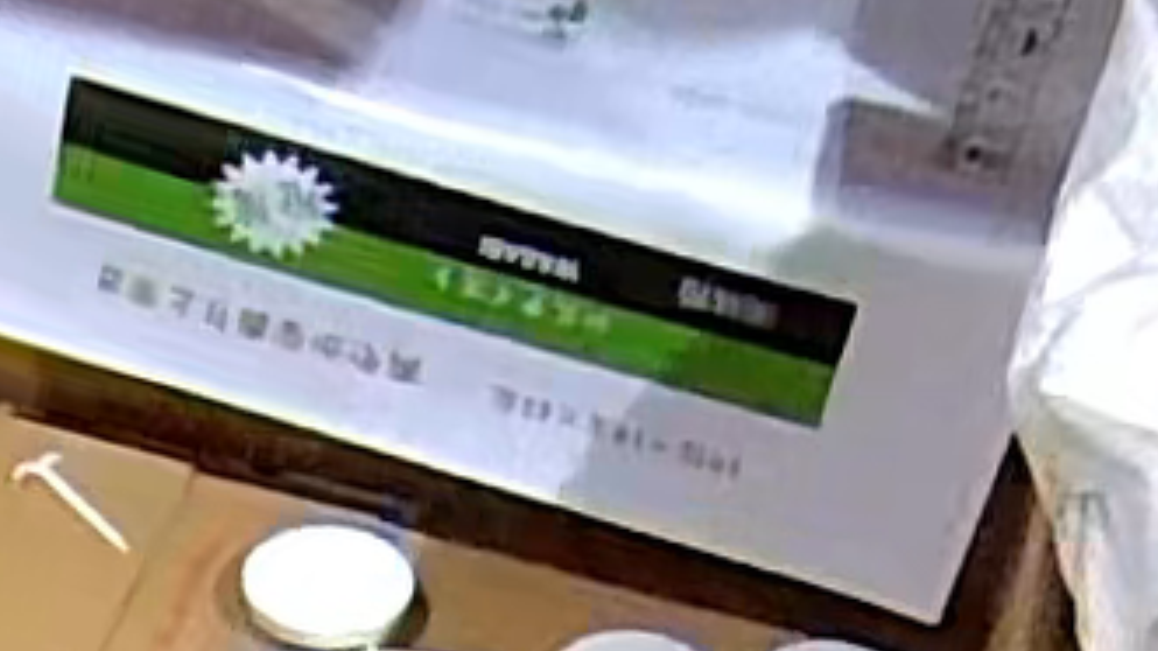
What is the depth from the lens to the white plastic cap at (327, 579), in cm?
112.1
